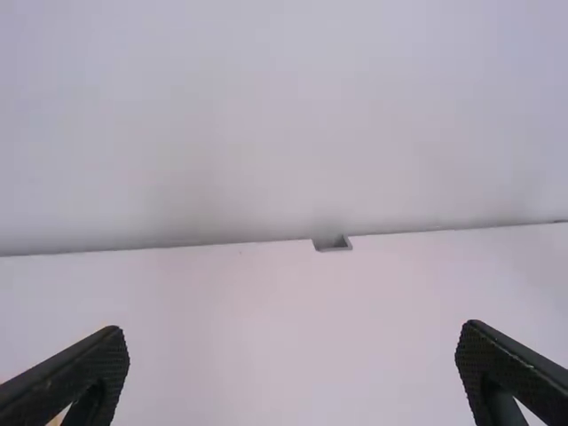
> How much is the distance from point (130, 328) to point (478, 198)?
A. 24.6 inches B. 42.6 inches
A
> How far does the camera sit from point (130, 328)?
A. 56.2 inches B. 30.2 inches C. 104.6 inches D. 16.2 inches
D
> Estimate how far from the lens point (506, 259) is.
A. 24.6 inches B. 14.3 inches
A
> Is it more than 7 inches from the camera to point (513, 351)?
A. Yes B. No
B
